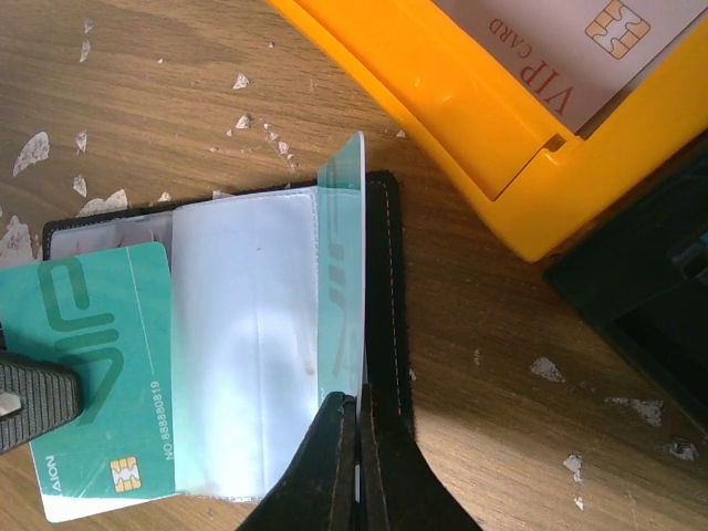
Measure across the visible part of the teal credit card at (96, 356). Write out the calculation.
Real size ≈ 8.4 cm
Edges: (77, 257), (126, 504)
Apparent size = sqrt((126 - 77)^2 + (504 - 257)^2) = 252 px
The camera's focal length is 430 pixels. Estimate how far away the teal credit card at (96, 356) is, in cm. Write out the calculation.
Distance = focal length * real size / apparent size = 430 * 8.4 / 252 = 14.3 cm
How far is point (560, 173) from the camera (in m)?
0.07
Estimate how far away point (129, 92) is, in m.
0.17
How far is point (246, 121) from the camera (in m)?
0.15
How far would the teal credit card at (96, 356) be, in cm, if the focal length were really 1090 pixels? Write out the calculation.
Distance = focal length * real size / apparent size = 1090 * 8.4 / 252 = 36.3 cm
